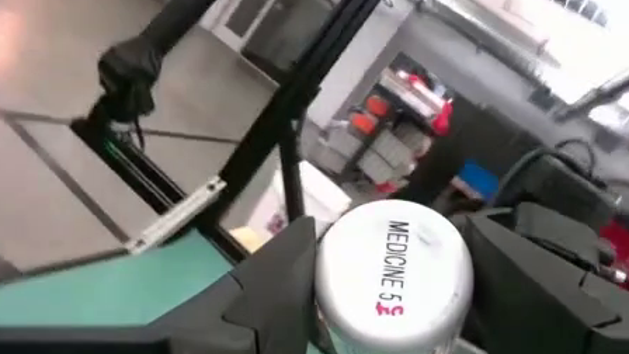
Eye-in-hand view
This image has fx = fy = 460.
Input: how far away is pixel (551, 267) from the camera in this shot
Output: 0.07 metres
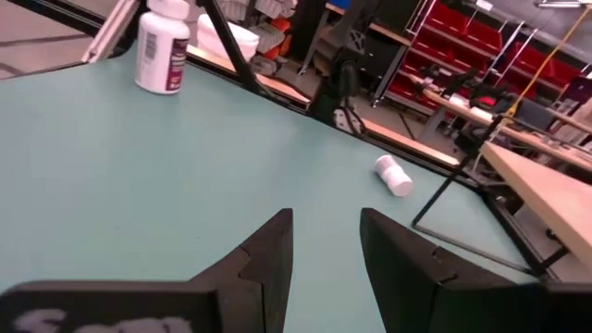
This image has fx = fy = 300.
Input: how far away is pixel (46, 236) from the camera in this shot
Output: 0.21 metres
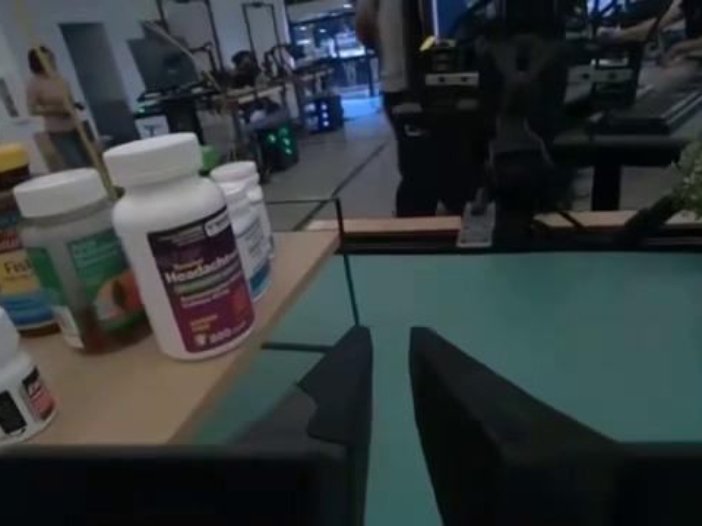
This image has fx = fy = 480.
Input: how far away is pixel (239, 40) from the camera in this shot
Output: 4.78 metres
